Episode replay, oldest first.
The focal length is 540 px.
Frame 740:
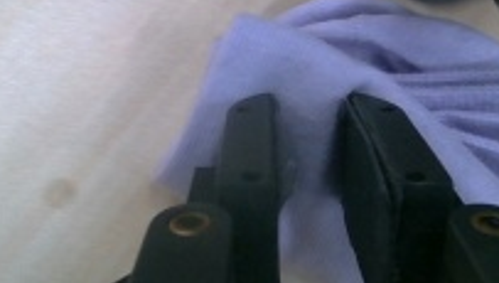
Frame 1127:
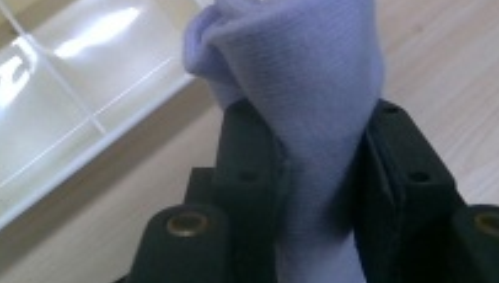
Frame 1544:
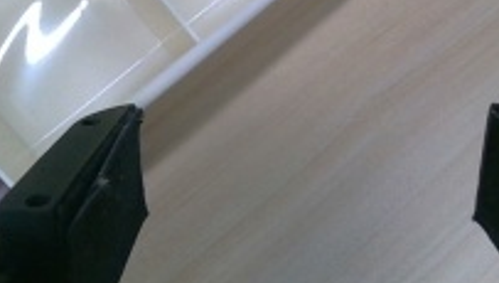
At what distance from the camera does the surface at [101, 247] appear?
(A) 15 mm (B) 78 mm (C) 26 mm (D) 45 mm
(B)

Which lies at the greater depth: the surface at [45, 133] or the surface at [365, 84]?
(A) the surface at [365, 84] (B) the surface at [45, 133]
(A)

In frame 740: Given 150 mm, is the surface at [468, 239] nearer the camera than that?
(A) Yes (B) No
(A)

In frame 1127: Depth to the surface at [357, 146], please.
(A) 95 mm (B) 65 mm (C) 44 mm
(A)

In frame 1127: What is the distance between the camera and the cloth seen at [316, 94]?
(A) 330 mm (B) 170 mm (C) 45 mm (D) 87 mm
(D)

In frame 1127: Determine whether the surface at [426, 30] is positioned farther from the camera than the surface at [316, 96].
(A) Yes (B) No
(A)

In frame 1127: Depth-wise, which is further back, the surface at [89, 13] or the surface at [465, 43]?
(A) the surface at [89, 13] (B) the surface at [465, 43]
(B)

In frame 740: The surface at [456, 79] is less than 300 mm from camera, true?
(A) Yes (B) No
(A)

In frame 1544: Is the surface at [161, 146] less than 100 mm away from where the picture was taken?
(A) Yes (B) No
(B)

